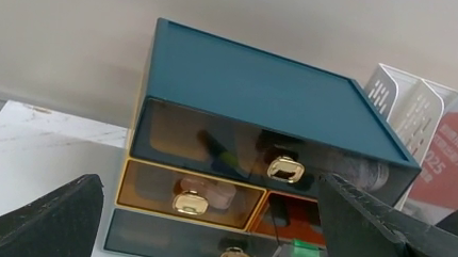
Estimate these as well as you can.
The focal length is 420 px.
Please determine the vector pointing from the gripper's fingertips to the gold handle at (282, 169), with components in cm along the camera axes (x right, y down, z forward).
[7.1, 1.9, 30.9]
